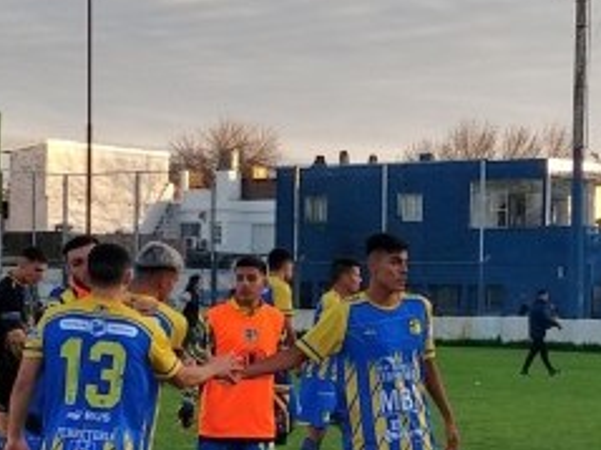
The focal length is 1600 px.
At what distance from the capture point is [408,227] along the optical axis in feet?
205

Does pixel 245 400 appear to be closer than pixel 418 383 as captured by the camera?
No

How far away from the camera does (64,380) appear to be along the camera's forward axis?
7176 mm

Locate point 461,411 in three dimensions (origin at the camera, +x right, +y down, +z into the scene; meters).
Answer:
(2.31, 2.69, 22.95)

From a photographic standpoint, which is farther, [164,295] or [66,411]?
[164,295]

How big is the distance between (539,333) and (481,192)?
2650 centimetres

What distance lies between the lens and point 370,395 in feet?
26.3

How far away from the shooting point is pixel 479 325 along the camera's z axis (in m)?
49.2

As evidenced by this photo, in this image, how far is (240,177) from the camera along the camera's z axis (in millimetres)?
77807

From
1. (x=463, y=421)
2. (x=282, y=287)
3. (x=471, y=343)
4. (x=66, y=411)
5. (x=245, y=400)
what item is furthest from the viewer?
(x=471, y=343)

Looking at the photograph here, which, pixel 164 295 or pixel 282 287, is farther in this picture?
pixel 282 287

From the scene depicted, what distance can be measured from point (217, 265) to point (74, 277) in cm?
5051

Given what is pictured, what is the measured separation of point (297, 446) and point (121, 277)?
36.4ft

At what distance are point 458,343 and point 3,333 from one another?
126 ft

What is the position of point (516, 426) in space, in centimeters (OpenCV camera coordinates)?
(278, 260, 2045)

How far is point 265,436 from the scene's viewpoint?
33.7 ft

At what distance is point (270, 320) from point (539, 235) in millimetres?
47700

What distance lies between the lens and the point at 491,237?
59914 millimetres

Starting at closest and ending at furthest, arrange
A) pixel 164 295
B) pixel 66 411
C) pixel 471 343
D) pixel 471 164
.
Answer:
1. pixel 66 411
2. pixel 164 295
3. pixel 471 343
4. pixel 471 164

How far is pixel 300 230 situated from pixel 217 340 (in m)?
54.6

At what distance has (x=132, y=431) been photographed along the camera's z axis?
722 cm

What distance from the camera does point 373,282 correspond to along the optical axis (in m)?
8.12

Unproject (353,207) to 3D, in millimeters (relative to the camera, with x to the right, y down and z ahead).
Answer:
(2128, -709, 64501)
